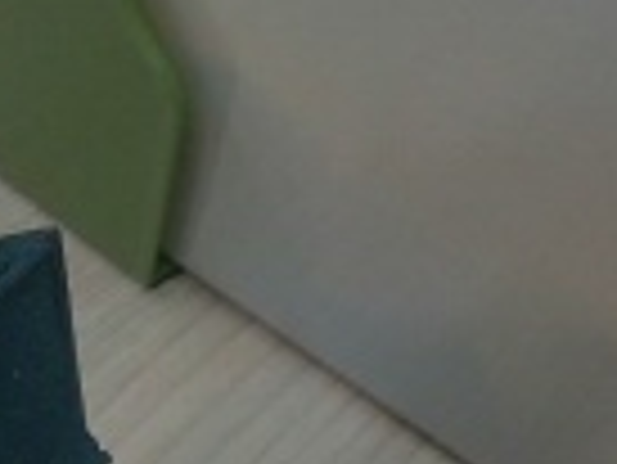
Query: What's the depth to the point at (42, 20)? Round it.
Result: About 17 cm from the camera.
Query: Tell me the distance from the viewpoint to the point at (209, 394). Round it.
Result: The camera is 19 cm from the point at (209, 394).
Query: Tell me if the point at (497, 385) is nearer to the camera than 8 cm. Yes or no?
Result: no
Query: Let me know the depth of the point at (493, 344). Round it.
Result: It's roughly 14 cm from the lens.
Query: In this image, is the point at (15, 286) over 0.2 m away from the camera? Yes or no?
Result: no
